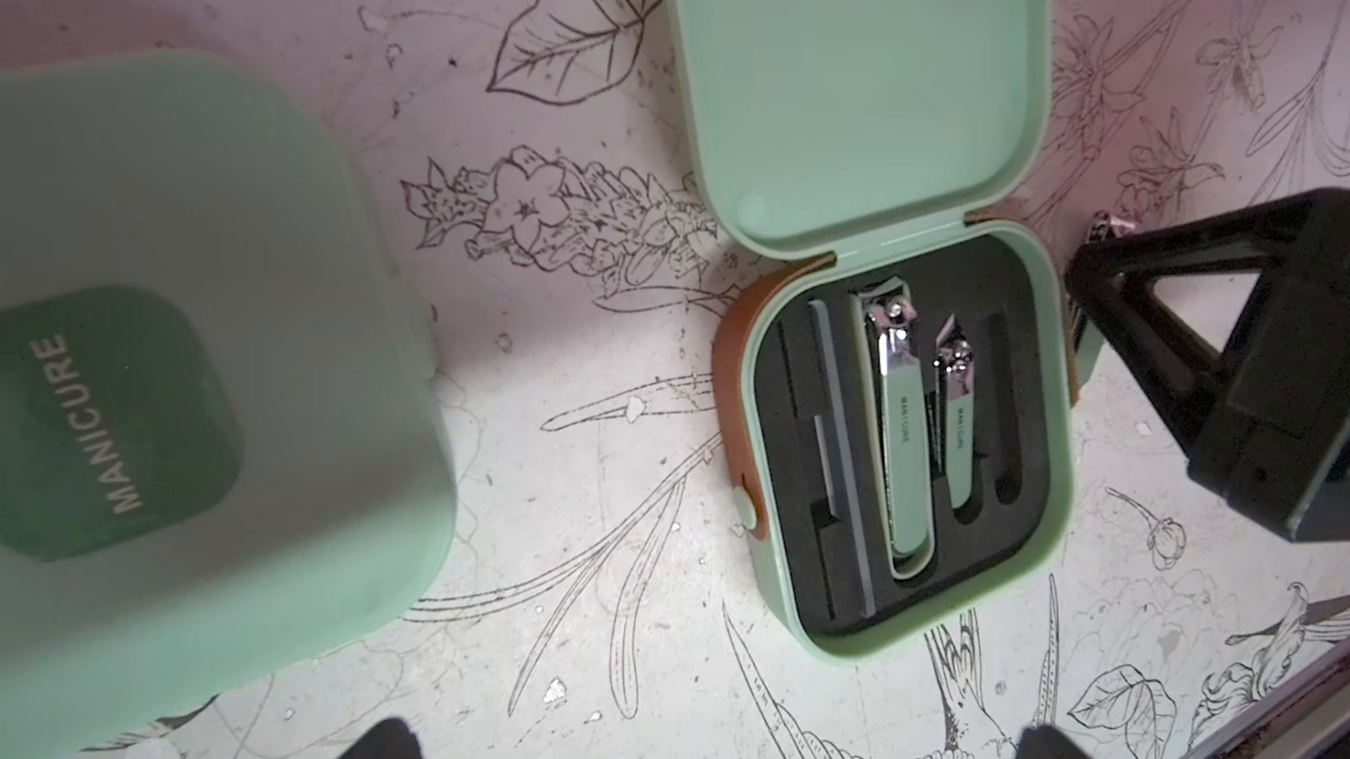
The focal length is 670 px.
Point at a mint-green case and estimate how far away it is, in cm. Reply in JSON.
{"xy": [126, 487], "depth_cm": 11.9}
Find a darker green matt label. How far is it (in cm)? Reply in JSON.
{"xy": [66, 396], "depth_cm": 11.4}
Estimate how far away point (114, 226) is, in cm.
11.3
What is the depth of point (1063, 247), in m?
0.226
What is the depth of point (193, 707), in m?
0.152
